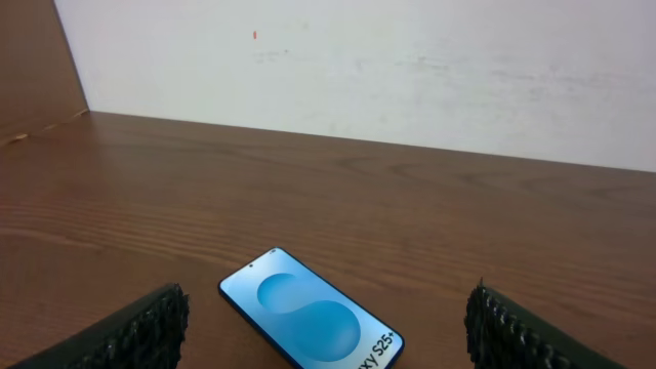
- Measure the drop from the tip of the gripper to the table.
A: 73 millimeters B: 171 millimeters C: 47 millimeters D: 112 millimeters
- B
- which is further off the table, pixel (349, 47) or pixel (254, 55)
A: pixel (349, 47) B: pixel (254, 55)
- A
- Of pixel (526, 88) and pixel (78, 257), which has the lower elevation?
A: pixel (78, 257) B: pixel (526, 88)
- A
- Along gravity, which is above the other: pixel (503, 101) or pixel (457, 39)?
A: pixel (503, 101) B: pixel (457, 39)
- B
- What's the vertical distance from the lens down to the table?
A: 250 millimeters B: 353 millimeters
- A
